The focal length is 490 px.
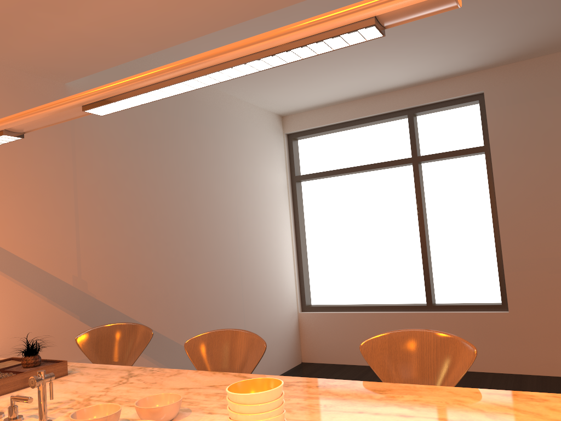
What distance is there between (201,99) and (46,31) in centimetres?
212

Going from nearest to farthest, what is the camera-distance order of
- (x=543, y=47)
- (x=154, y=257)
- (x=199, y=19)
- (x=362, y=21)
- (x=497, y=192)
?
(x=362, y=21) → (x=199, y=19) → (x=154, y=257) → (x=543, y=47) → (x=497, y=192)

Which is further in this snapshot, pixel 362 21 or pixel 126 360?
pixel 126 360

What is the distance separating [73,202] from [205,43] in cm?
155

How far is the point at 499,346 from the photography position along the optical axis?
4749 millimetres

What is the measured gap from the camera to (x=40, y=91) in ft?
10.1

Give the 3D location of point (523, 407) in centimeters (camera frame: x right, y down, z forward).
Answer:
(65, 52, 129)

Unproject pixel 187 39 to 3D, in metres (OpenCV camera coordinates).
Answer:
(-0.52, -0.96, 2.73)

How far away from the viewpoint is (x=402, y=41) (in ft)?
13.2

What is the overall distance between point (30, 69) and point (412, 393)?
2.83 metres

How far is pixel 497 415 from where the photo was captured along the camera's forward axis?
125cm

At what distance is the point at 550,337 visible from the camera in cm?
453

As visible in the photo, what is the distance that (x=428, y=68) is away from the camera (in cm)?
470

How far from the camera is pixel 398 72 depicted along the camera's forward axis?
476 cm

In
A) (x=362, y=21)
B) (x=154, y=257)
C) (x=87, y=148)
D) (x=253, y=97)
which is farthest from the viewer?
(x=253, y=97)

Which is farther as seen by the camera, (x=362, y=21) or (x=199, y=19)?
(x=199, y=19)

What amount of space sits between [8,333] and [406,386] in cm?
228

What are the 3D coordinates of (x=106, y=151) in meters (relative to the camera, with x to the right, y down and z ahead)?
(-1.26, -0.43, 3.51)

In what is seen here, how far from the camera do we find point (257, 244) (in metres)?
5.18

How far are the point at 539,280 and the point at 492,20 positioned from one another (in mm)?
2432

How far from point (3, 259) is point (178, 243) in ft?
4.96

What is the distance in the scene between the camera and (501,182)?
4.78 m
